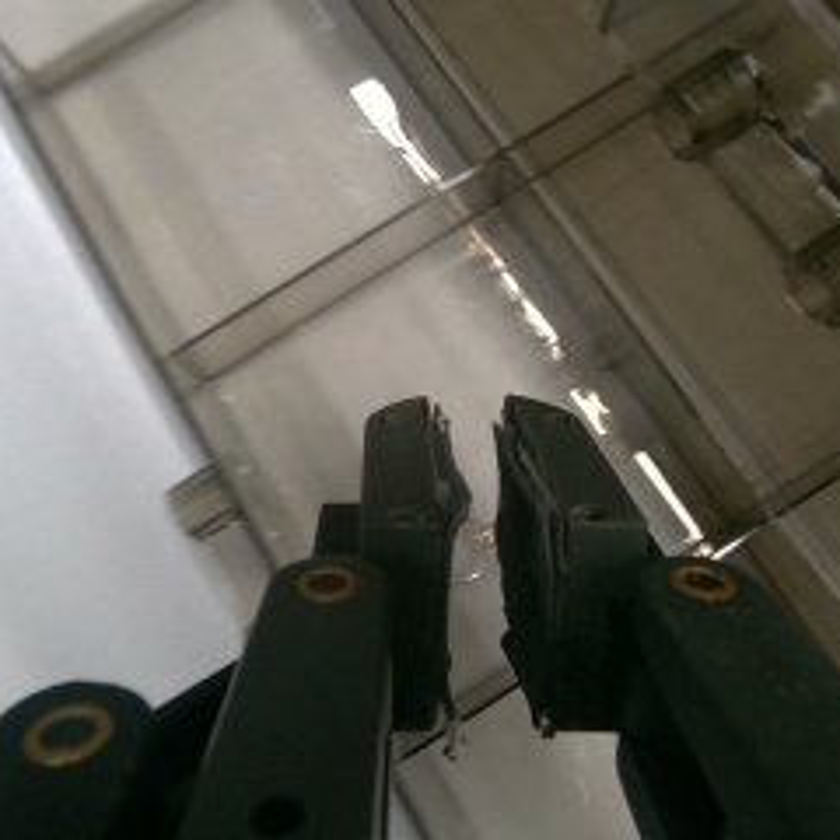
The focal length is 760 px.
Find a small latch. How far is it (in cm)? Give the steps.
Location: (204, 502)
Endpoints: (185, 476), (217, 535)
Size in the image = sqrt((217 - 185)**2 + (535 - 476)**2) = 67 px
Actual size ~ 1.0 cm
Depth = focal length * actual size / size in the image = 760 * 1.0 / 67 = 11.3 cm
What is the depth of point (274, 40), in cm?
15.6
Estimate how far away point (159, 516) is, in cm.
13.7
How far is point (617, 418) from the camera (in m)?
0.14
